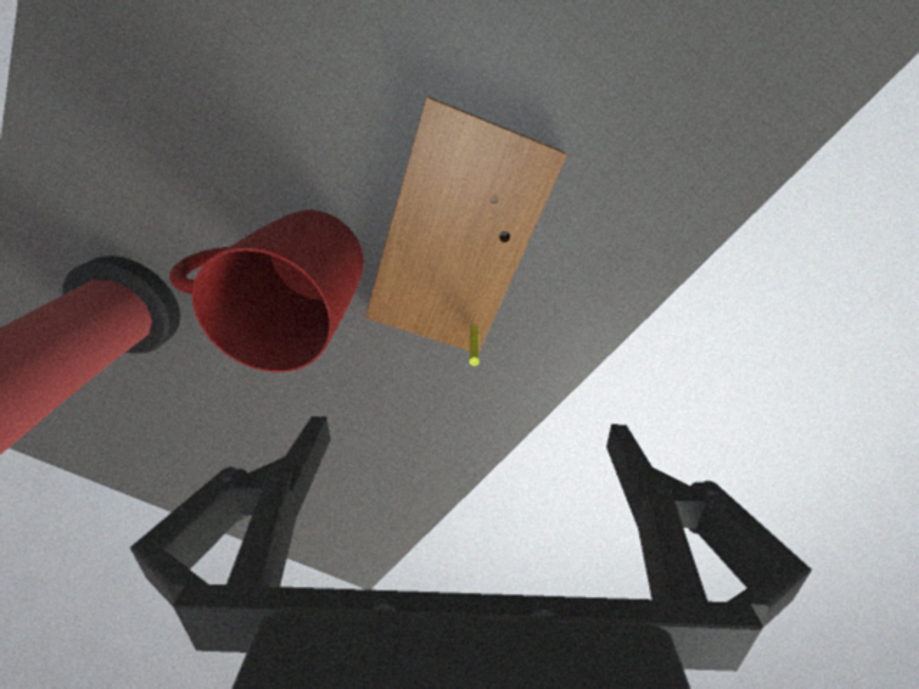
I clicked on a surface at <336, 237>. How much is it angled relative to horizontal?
about 87 deg
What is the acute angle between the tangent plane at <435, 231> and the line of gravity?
about 90 deg
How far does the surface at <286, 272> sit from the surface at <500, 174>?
about 19.9 cm
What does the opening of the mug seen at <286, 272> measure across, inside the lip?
about 8.5 cm
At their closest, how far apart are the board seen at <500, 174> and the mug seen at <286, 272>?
about 1.2 cm
